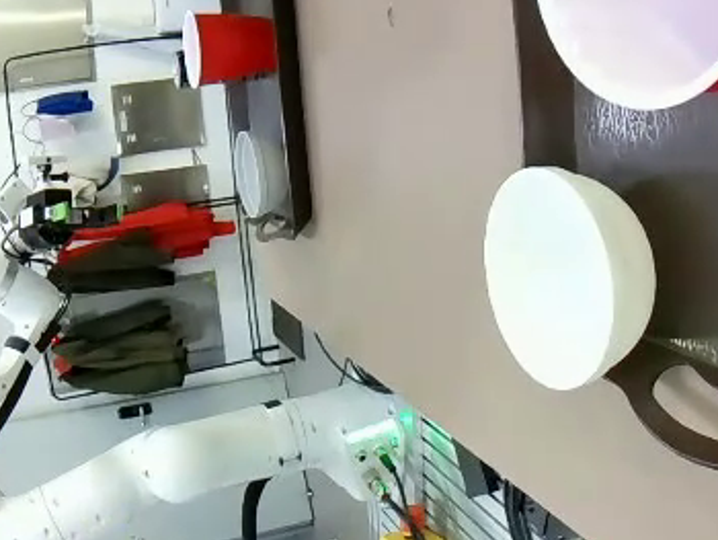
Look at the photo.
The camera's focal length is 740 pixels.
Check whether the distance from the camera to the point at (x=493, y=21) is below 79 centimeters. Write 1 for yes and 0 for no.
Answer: 1
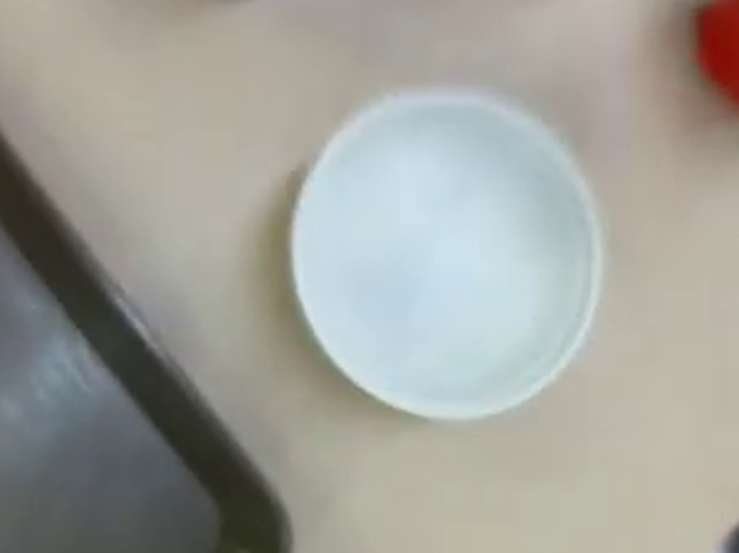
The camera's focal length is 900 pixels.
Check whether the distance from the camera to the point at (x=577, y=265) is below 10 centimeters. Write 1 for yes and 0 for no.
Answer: 0
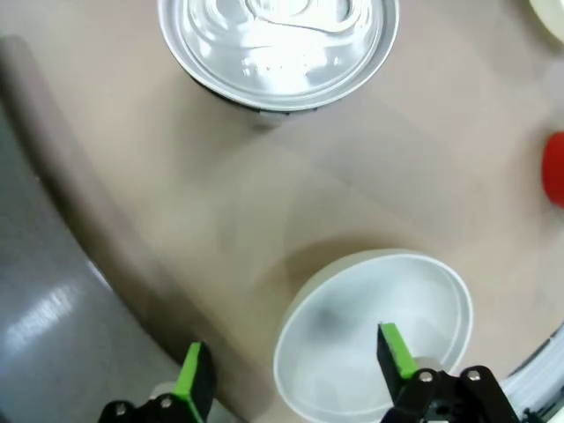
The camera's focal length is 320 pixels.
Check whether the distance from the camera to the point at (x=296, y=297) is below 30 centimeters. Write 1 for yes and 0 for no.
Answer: 1
